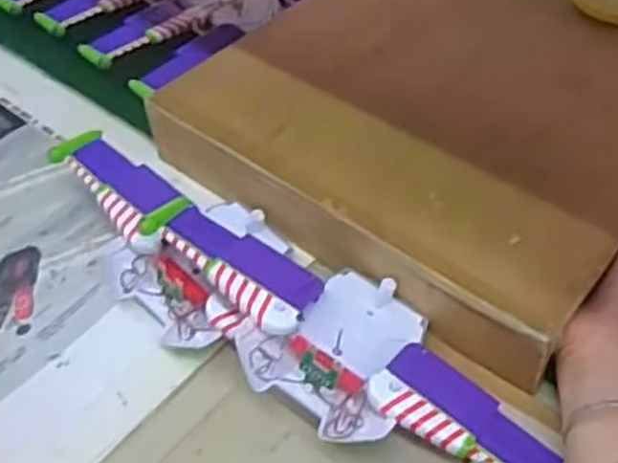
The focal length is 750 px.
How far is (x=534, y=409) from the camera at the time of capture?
0.450 m

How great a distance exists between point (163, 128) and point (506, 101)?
0.261 meters

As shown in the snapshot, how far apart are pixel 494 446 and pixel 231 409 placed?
159mm

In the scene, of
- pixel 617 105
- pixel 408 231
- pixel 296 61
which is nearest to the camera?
pixel 408 231

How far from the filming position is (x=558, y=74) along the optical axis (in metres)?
0.565

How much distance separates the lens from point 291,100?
56.1cm

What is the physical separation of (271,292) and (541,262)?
0.539ft

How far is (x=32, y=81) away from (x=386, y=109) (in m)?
0.356

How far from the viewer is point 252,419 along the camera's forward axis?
466 mm

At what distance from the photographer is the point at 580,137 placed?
0.516 m

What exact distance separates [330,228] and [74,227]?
207mm

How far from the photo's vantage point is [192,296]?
0.507 m

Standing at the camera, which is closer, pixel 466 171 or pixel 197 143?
pixel 466 171

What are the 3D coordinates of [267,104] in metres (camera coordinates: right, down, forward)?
(-0.031, -0.095, 0.560)

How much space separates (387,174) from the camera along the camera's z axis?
0.506m

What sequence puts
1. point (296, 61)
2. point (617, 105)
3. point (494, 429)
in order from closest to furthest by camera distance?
point (494, 429), point (617, 105), point (296, 61)

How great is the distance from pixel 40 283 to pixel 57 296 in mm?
17

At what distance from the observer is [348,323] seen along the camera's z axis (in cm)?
47.0

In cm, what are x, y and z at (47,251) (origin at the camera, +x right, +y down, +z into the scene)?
(-19.1, 1.3, 56.8)

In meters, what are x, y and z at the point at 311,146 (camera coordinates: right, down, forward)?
(0.002, -0.060, 0.528)

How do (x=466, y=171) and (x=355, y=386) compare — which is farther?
(x=466, y=171)

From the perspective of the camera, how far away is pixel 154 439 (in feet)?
1.529

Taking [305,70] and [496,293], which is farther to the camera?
[305,70]
